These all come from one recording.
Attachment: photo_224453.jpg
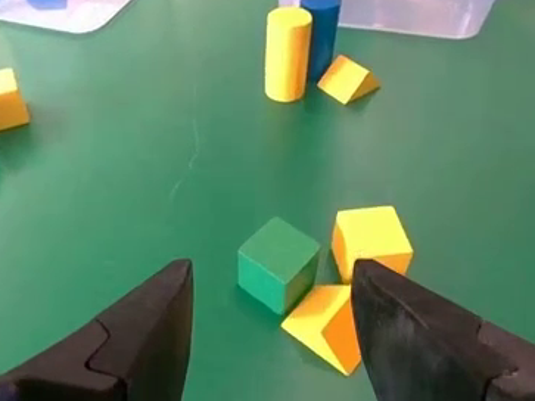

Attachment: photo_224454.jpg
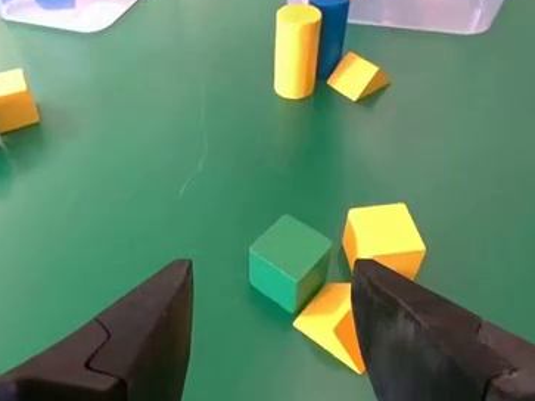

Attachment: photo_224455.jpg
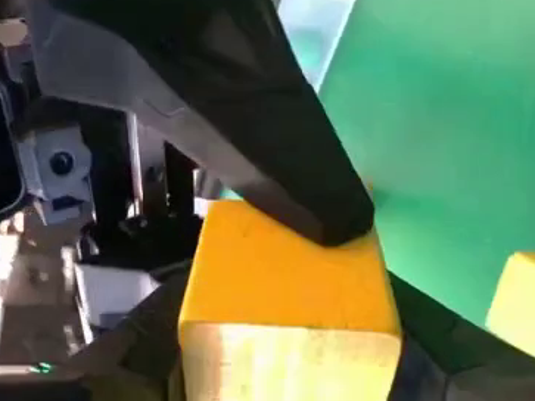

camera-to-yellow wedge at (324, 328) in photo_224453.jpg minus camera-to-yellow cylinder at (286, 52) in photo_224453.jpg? about -0.113 metres
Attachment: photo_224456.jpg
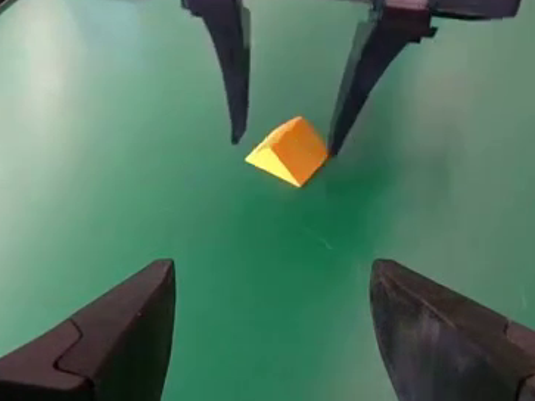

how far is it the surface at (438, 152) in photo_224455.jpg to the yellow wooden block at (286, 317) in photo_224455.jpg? about 0.213 metres
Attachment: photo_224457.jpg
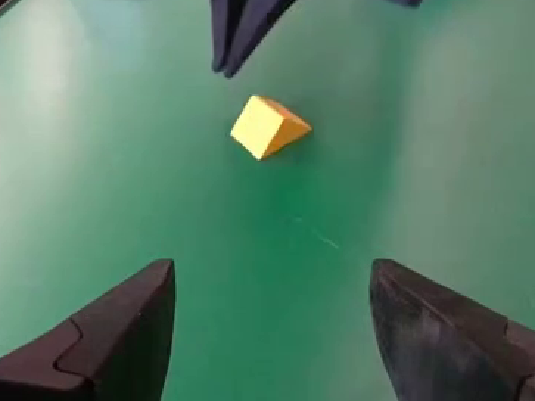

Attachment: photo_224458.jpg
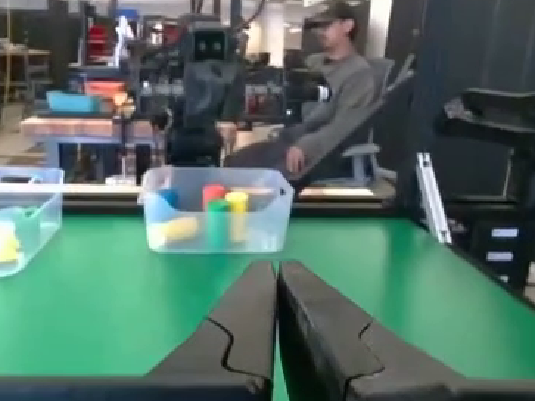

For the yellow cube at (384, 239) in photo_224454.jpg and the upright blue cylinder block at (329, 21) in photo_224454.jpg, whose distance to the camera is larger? the upright blue cylinder block
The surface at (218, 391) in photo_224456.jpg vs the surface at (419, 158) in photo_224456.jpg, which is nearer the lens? the surface at (218, 391) in photo_224456.jpg
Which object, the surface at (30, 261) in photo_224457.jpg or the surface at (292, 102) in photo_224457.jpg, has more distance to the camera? the surface at (292, 102) in photo_224457.jpg
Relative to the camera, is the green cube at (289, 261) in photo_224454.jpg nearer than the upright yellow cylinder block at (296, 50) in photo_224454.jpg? yep
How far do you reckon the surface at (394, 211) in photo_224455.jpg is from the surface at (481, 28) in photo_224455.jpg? about 0.109 metres
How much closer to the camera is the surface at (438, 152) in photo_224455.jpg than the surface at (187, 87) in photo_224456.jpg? 0.070 metres
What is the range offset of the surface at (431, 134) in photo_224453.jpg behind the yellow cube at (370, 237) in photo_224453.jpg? about 0.103 metres
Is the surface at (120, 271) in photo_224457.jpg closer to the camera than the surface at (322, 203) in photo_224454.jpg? yep
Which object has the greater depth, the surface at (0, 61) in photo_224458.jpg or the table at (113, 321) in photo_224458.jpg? the surface at (0, 61) in photo_224458.jpg
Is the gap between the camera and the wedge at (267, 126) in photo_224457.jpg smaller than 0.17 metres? nope
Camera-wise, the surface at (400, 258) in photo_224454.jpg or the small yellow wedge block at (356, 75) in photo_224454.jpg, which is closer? the surface at (400, 258) in photo_224454.jpg
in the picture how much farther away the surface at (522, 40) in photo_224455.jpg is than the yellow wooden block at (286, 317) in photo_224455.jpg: about 0.145 metres
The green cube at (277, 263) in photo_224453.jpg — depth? about 0.225 metres
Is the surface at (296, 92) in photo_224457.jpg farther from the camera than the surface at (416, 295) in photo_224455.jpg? yep
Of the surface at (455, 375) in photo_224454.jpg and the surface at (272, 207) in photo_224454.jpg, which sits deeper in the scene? the surface at (272, 207) in photo_224454.jpg
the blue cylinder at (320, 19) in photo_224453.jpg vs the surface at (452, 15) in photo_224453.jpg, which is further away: the surface at (452, 15) in photo_224453.jpg
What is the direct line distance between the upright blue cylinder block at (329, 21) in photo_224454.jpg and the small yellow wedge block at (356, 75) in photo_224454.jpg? about 0.045 metres
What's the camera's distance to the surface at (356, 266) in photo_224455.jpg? about 0.085 metres
